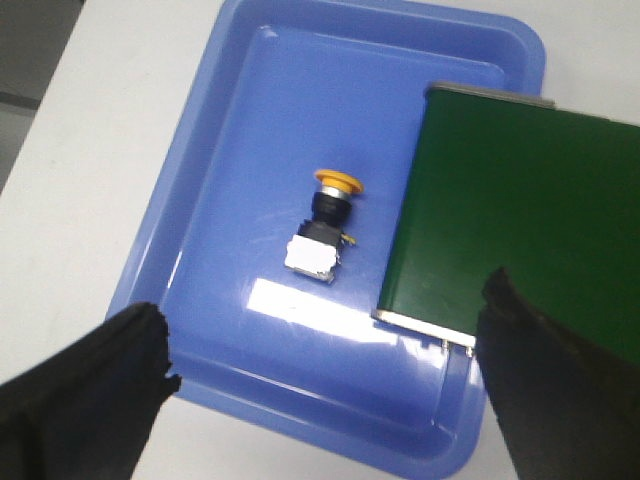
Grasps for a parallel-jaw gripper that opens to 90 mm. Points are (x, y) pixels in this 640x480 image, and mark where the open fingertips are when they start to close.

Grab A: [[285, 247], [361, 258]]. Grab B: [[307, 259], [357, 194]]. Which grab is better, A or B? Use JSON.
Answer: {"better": "A", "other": "too_narrow"}

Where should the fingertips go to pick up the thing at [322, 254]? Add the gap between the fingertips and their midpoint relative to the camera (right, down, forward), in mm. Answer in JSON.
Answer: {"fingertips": [[293, 219], [370, 244]], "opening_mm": 61, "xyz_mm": [8, 11, 368]}

